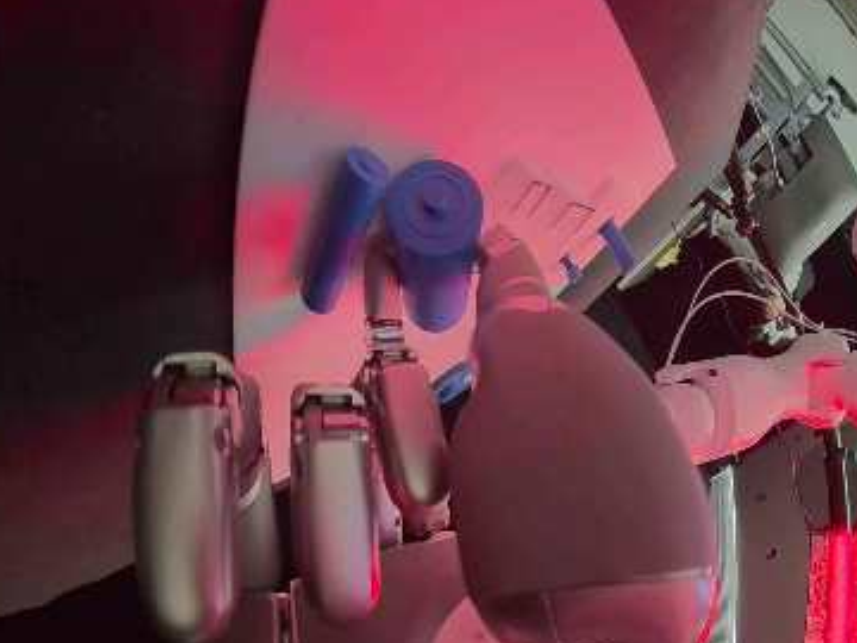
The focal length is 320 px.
<question>how long the cylinder located at (360, 184) is (cm)?</question>
<answer>approx. 4.7 centimetres</answer>
